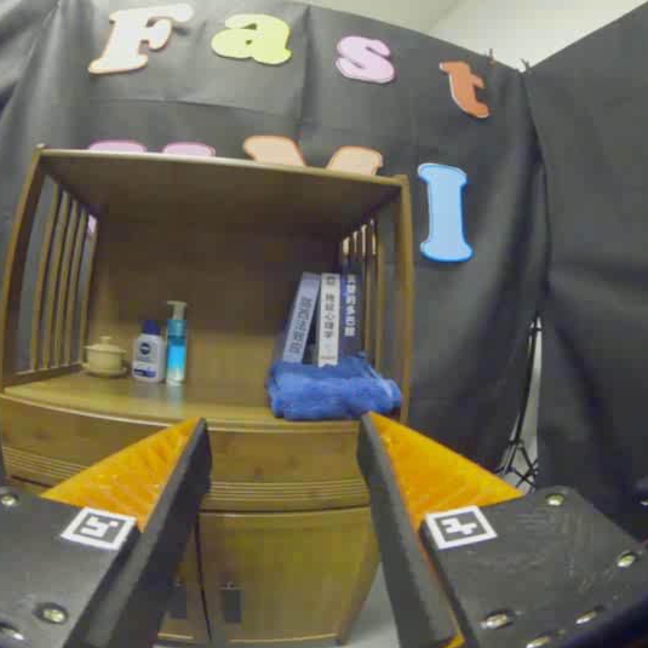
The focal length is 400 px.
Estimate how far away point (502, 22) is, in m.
1.280
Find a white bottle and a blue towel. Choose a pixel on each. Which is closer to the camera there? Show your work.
White bottle: pixel (152, 344), depth ≈ 70.8 cm
Blue towel: pixel (317, 393), depth ≈ 48.3 cm
Depths: 48.3 < 70.8
Closer to the camera: blue towel
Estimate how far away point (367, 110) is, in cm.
103.1
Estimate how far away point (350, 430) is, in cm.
46.2
